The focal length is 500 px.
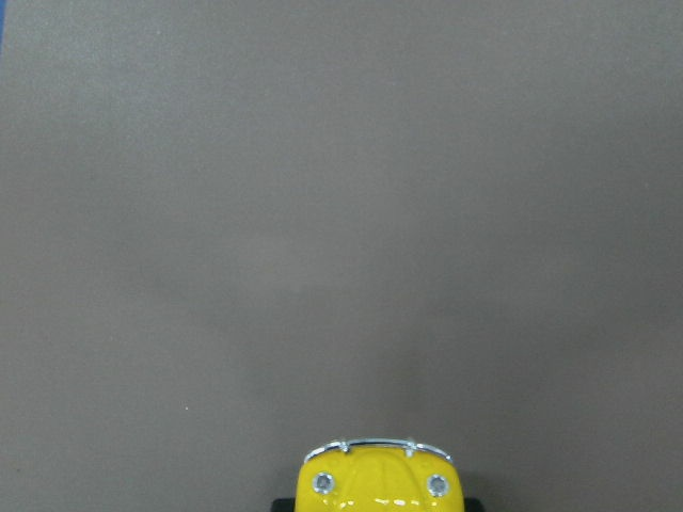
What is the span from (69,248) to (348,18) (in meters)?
0.145

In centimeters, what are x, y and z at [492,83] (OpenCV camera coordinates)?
(5.9, -6.8, 19.4)

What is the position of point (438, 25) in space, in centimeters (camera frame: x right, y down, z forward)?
(3.8, -9.2, 19.6)

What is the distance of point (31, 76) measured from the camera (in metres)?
0.204

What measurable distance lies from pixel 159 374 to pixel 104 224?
6.4 cm

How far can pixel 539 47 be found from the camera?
0.194 metres

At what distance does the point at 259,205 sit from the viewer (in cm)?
19.7

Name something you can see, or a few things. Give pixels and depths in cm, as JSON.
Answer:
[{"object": "yellow beetle toy car", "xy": [379, 485], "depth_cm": 13.3}]

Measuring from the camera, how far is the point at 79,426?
196 mm

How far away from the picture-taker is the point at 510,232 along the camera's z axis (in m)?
0.191

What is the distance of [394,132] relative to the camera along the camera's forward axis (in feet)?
0.640

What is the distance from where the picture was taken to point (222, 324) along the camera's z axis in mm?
195

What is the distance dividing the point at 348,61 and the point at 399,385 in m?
0.129

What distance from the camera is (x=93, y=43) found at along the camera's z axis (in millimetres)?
203

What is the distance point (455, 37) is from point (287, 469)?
0.595 ft
